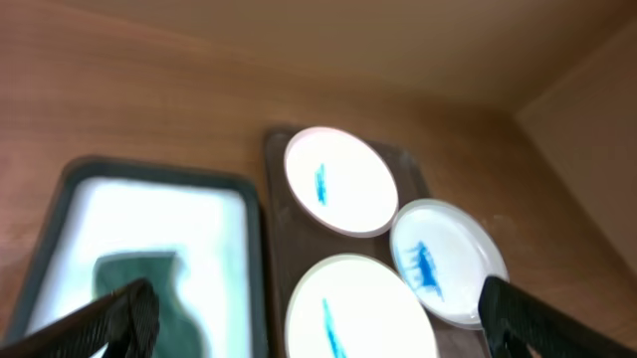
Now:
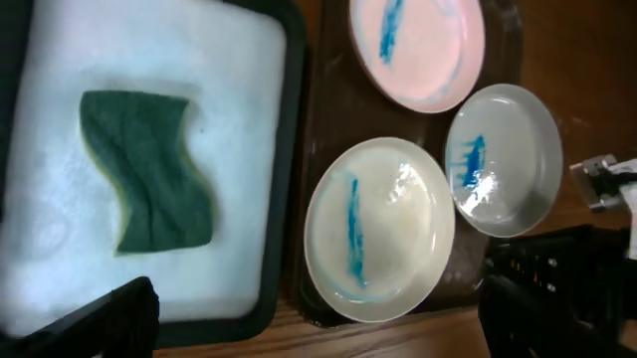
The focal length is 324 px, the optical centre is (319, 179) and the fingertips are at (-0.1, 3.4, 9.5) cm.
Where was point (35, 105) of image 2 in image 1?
[58, 277]
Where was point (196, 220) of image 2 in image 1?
[187, 348]
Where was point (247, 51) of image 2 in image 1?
[216, 214]
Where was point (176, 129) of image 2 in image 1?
[166, 276]
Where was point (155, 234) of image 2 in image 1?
out of view
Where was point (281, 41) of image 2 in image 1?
[240, 203]
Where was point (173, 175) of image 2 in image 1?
[165, 312]
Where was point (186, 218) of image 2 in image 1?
[178, 348]
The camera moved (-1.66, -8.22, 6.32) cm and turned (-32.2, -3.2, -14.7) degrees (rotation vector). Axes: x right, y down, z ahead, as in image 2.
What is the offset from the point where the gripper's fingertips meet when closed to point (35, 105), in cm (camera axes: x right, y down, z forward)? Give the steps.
Match in image 1: (58, 277)
Lens distortion: small
Corrected for the turn = (58, 277) rotated by (32.2, 3.2, 14.7) degrees = (83, 23)
Shift in y = 23 - 105 = -82 px
Pixels from centre = 23 - 179 = -156 px
Depth = (focal length × move down - pixels from centre × move ahead) / shift = (324 × (-8.22) - (-156) × 6.32) / (-82) = (-2663.28 - (-985.92)) / (-82) = -1677.36 / (-82) = 20.5 cm
Right of the camera ≈ -18.2 cm
Down from the camera ≈ -4.7 cm
From the fingertips = (right, down, depth) - fingertips = (-18.2, -4.7, 20.5) - (-0.1, 3.4, 9.5) = (-18.1, -8.1, 11.0) cm
Would the fingertips close on that exact spot? no
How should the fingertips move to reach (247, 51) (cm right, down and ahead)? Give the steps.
Match in image 1: (216, 214)
Lens distortion: small
Corrected for the turn = (216, 214) rotated by (32.2, 3.2, 14.7) degrees = (243, -6)
Shift in y = -6 - 51 = -57 px
Pixels from centre = -6 - 179 = -185 px
Depth = (focal length × move down - pixels from centre × move ahead) / shift = (324 × (-8.22) - (-185) × 6.32) / (-57) = (-2663.28 - (-1169.2)) / (-57) = -1494.08 / (-57) = 26.2 cm
Right of the camera = (x - centre x) × depth / focal length = (247 - 319) × 26.2 / 324 = -5.8 cm
Down from the camera = (y - centre y) × depth / focal length = (51 - 179) × 26.2 / 324 = -10.4 cm
From the fingertips = (right, down, depth) - fingertips = (-5.8, -10.4, 26.2) - (-0.1, 3.4, 9.5) = (-5.7, -13.8, 16.7) cm
Would the fingertips close on that exact spot? no
